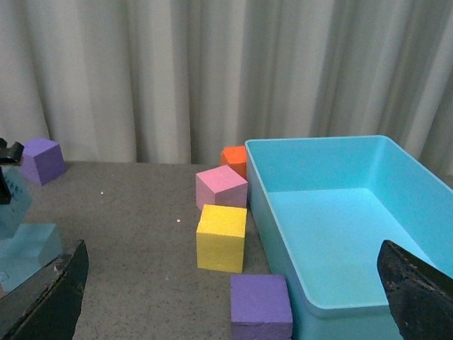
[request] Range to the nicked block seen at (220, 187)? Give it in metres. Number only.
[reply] 0.515
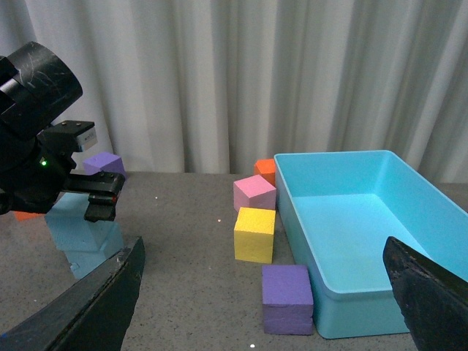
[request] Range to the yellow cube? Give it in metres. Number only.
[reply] 0.426
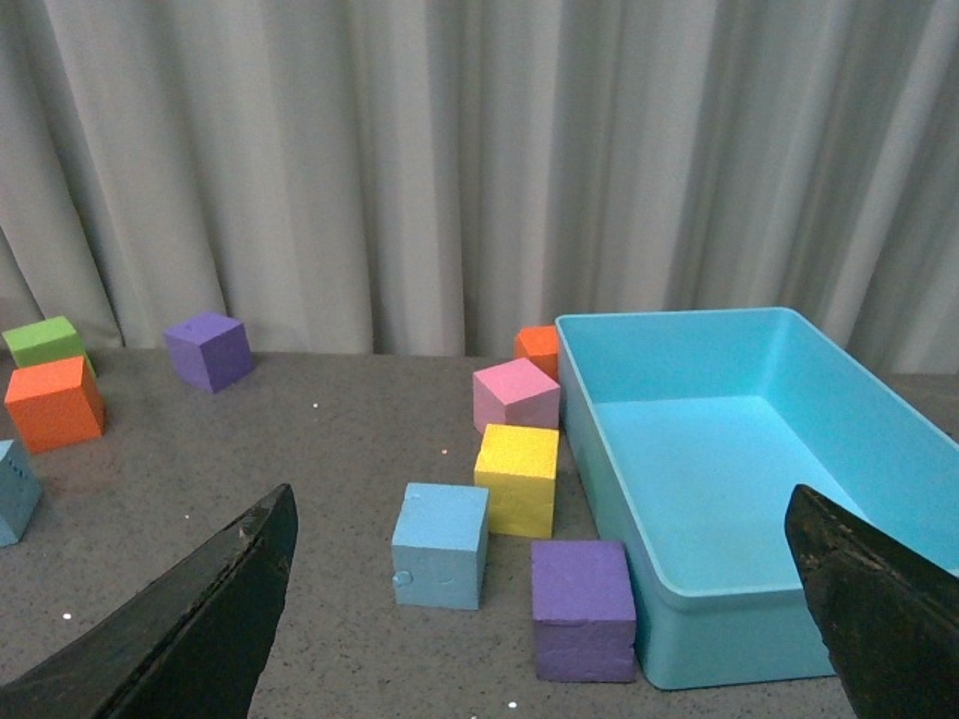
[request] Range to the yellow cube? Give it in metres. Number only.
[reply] 0.446
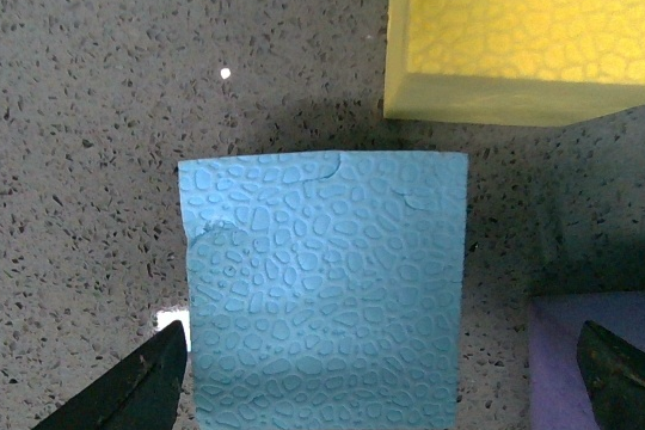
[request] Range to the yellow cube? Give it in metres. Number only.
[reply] 0.083
